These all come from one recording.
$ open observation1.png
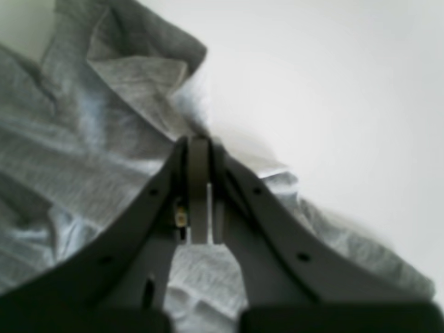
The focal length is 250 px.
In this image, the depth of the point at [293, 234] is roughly 0.067 m.
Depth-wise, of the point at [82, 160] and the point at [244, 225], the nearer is the point at [244, 225].
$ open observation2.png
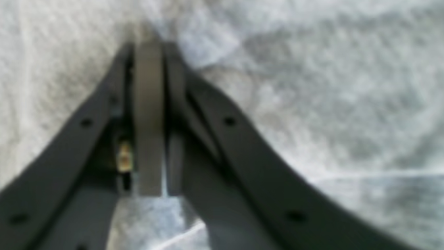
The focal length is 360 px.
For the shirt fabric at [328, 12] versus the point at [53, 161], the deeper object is the shirt fabric at [328, 12].
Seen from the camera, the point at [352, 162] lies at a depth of 0.110 m.
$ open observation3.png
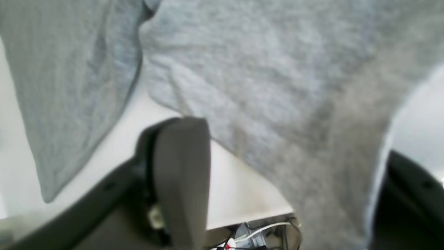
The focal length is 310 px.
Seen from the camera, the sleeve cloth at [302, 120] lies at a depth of 0.131 m.
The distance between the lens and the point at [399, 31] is 0.102 m.
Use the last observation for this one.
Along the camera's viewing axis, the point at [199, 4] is 0.169 m out.
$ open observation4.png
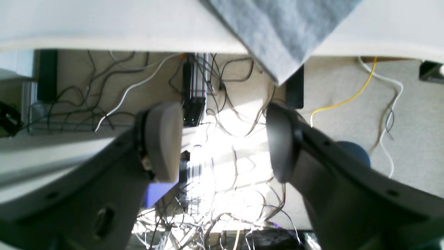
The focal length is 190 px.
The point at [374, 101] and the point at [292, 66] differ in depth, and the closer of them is the point at [292, 66].
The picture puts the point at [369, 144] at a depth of 0.894 m.
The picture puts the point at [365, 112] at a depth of 0.891 m.
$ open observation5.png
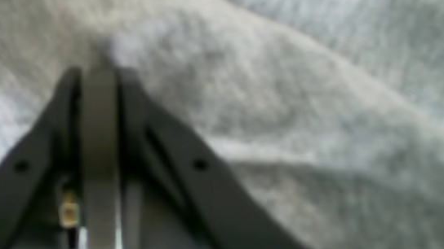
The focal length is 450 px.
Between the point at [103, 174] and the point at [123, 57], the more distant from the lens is the point at [123, 57].
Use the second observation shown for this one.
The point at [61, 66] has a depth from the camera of 0.118 m.
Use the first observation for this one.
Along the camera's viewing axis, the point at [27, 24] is 0.174 m out.
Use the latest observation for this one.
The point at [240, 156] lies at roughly 0.121 m from the camera.
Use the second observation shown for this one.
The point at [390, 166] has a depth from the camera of 0.110 m.
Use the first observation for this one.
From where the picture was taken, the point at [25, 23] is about 0.174 m away.
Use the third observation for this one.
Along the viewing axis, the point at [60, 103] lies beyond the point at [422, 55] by 0.279 m.
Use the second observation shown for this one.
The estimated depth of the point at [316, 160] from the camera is 0.111 m.
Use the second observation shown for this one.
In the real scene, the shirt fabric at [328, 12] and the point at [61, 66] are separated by 0.087 m, point to point.
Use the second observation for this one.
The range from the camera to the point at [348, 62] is 0.106 m.
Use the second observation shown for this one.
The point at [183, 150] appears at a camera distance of 0.093 m.
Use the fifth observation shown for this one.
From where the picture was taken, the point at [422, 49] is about 0.132 m away.
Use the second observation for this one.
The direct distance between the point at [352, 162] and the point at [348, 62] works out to 0.028 m.
